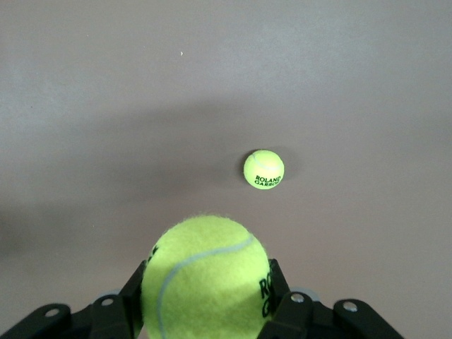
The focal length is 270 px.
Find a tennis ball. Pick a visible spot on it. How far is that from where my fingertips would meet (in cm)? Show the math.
Where the fingertips would meet: pixel (209, 270), depth ≈ 16.4 cm
Tennis ball: pixel (206, 282), depth ≈ 11.7 cm
Ahead = object depth − fingertip depth = 11.7 − 16.4 = -4.7 cm
Right of the fingertips ≈ 0.2 cm
Down from the fingertips ≈ -1.1 cm
Straight-line distance = √(ahead² + right² + down²) = √((-4.7)² + 0.2² + (-1.1)²) = 4.8 cm
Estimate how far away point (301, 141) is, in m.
0.483
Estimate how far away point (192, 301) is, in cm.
11.5
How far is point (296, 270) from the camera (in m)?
0.565
